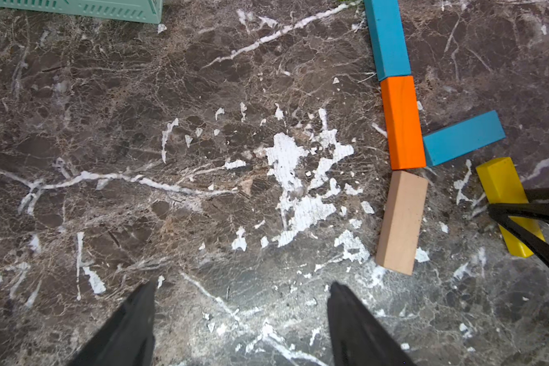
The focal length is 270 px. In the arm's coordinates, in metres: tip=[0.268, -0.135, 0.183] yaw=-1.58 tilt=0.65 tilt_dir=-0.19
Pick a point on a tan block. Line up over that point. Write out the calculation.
Tan block: pixel (401, 223)
Spot straight below the gripper: (217, 233)
Gap right in the image ≈ 0.177 m
Gap up in the image ≈ 0.007 m
Image right, in the arm's axes = (cos(yaw), sin(yaw)) = (cos(-1.58), sin(-1.58)) = (-0.009, -1.000)
Image up, in the arm's axes = (-sin(yaw), cos(yaw)) = (1.000, -0.009)
Move = gap right * image right + gap up * image up = 0.177 * (-0.009, -1.000) + 0.007 * (1.000, -0.009) = (0.005, -0.177) m
Target = tip + move = (0.268, -0.135) + (0.005, -0.177) = (0.273, -0.312) m
Length of the move = sqrt(0.005^2 + (-0.177)^2) = 0.177 m
Lined up already (within 0.02 m)? 0.177 >= 0.02, so no
